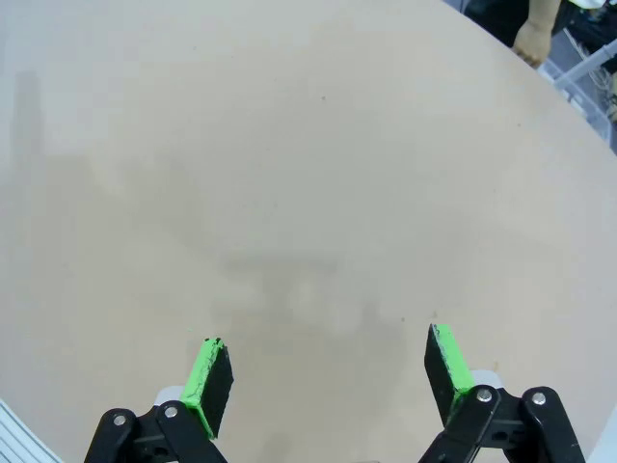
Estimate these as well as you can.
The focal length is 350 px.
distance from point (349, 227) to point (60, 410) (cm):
28.1
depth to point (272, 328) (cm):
24.2
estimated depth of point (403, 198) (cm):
27.3
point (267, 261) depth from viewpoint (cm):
25.1
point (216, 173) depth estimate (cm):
25.9
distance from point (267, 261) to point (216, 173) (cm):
7.9
